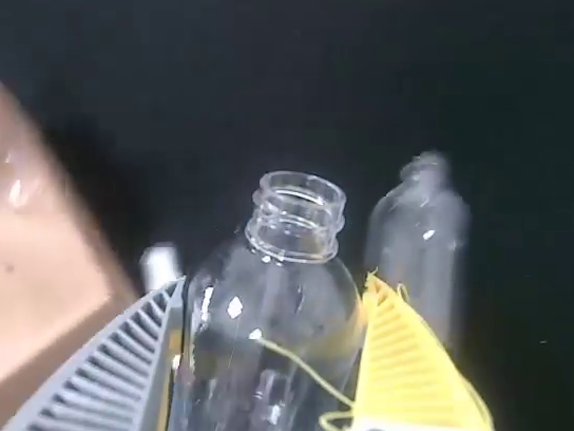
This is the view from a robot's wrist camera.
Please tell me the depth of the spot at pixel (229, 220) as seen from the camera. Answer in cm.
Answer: approximately 28.6 centimetres
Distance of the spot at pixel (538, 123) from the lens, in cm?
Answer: approximately 28.7 centimetres
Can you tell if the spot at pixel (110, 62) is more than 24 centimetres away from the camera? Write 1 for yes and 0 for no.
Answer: 1
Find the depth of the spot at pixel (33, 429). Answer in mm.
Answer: approximately 77 millimetres
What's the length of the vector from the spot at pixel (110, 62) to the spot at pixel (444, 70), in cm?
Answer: approximately 24.4 centimetres
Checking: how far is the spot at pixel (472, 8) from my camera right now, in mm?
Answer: approximately 333 millimetres
